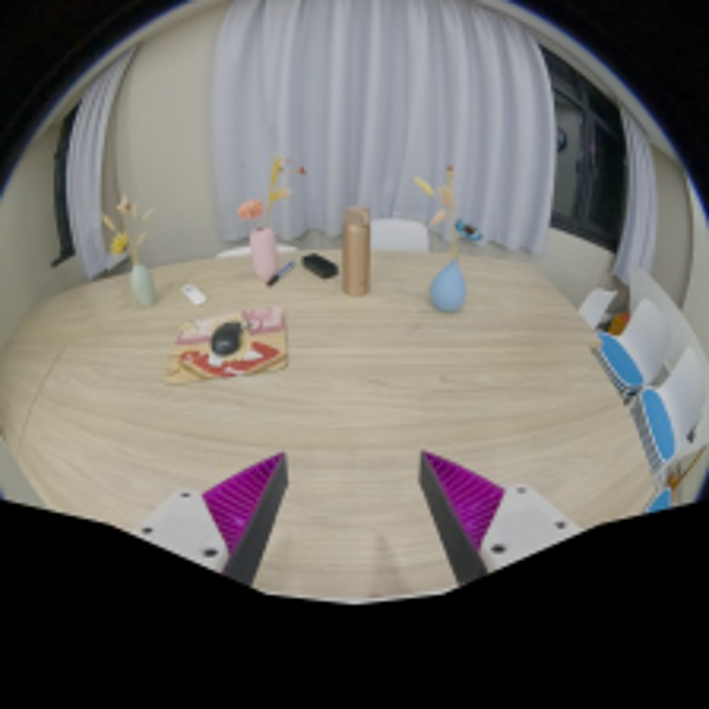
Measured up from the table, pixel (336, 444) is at 0 mm.
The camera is 350 mm above the table.
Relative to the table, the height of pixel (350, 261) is 90 mm.
